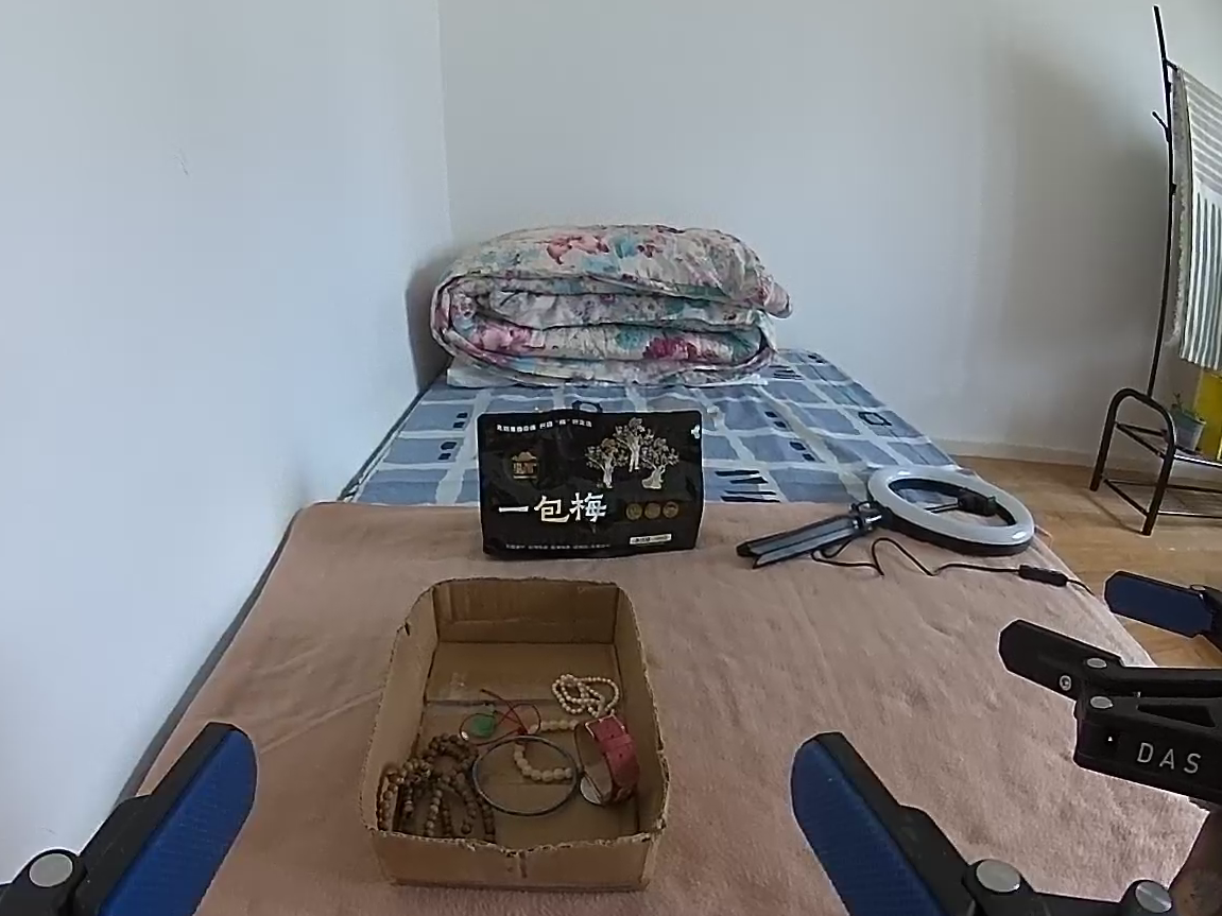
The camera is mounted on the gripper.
Camera distance of the black bag? 26.2 inches
Can the camera see the beads right now? yes
